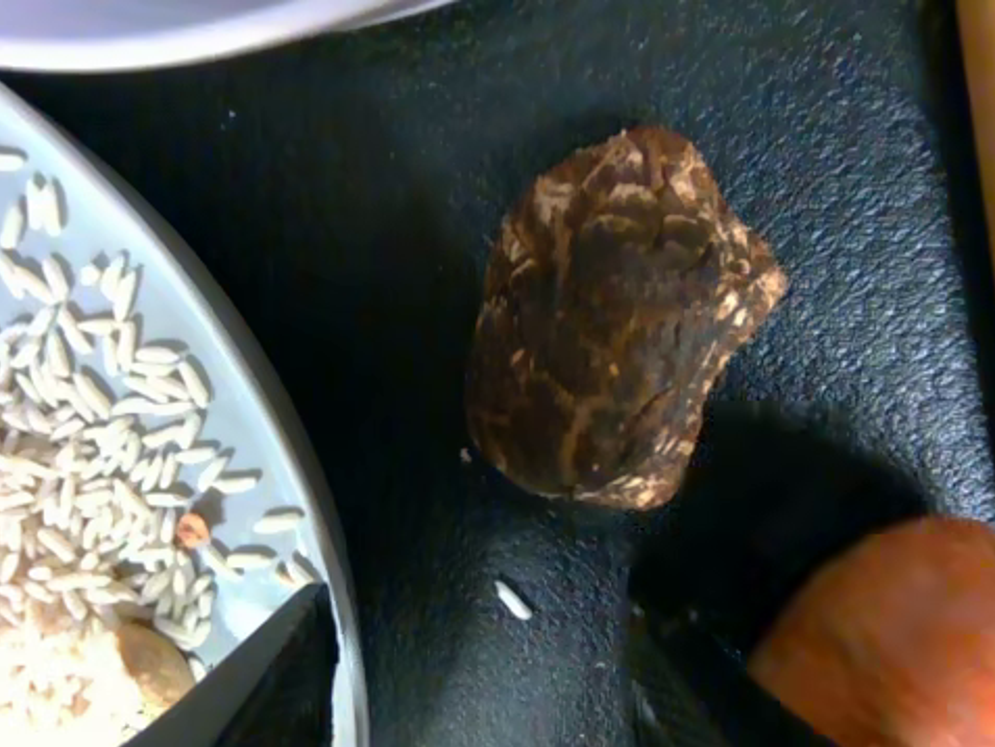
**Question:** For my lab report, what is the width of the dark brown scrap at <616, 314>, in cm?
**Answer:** 2.9 centimeters.

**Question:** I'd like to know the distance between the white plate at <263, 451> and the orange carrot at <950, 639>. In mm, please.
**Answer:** 86 millimeters.

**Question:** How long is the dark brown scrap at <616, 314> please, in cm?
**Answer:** 4.1 centimeters.

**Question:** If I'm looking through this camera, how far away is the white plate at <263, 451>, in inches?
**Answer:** 3.8 inches.

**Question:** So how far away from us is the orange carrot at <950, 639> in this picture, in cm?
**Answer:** 6.9 centimeters.

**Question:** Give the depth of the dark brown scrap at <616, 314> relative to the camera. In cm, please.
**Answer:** 6.5 centimeters.

